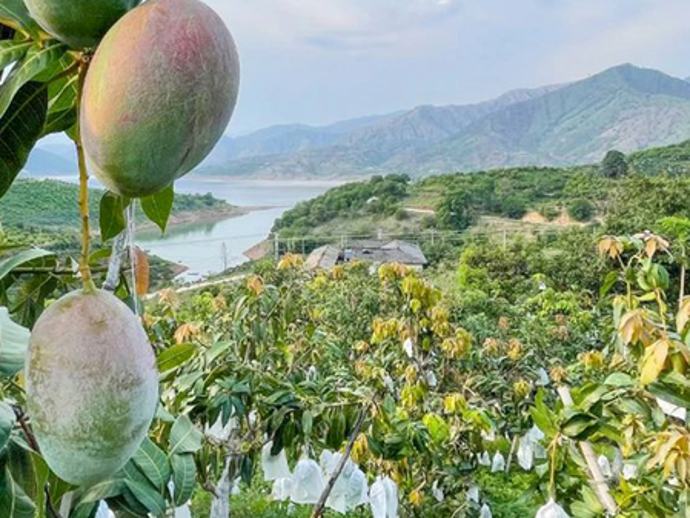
Seen from the camera, the red-blushed mango seen at (159, 96) lies at a depth of 18.7 inches.
A string stretched from the red-blushed mango seen at (159, 96) to the spot at (74, 454) would measure 9.2 inches.
The distance from the camera to the spot at (83, 14) is 19.3 inches.
From where the picture was taken, the spot at (74, 454) is about 21.0 inches away.
The depth at the spot at (197, 71) is 19.0 inches.
The vector from the spot at (83, 14) to the spot at (149, 39) has a length of 1.8 inches.
